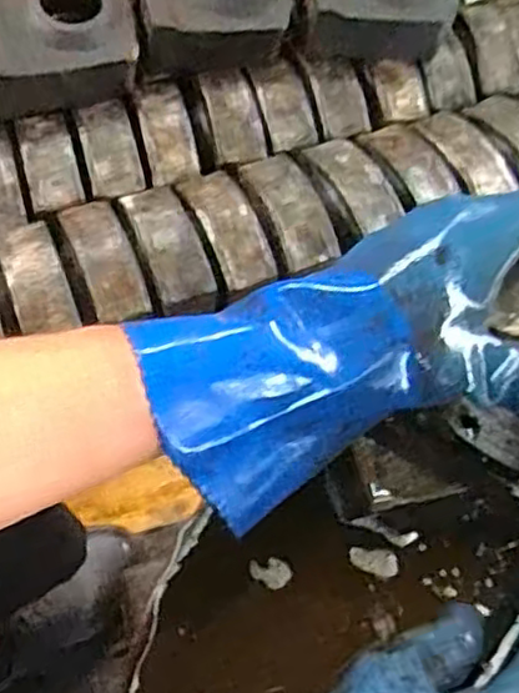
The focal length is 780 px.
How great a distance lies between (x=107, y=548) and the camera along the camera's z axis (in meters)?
0.826

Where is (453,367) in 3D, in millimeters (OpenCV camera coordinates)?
(83, 10, 357)

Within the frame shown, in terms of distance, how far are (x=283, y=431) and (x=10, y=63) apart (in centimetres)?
73.2

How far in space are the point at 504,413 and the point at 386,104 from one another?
26.17 inches

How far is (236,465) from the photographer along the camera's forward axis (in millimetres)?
353

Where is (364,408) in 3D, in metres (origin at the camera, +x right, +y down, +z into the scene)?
(0.046, 0.029, 0.365)

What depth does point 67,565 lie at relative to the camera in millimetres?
642

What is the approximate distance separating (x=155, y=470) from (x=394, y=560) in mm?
416

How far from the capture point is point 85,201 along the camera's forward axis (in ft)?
3.020

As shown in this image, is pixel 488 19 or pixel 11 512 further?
pixel 488 19

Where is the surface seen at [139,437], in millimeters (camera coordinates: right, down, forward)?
(-52, 39, 327)

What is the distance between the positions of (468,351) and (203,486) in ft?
0.429

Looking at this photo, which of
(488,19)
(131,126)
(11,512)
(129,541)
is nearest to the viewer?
(11,512)

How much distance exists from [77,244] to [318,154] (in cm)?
32.2

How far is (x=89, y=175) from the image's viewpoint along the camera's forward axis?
3.072 ft

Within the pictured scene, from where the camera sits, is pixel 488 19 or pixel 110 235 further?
pixel 488 19

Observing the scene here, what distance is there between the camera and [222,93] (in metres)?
0.991

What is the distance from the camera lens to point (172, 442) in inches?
13.23

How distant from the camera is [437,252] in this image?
14.50 inches

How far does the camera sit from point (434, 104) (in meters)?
1.073

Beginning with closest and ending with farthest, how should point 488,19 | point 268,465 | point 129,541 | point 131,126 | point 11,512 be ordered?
point 11,512, point 268,465, point 129,541, point 131,126, point 488,19

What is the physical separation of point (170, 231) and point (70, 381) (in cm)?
60.8
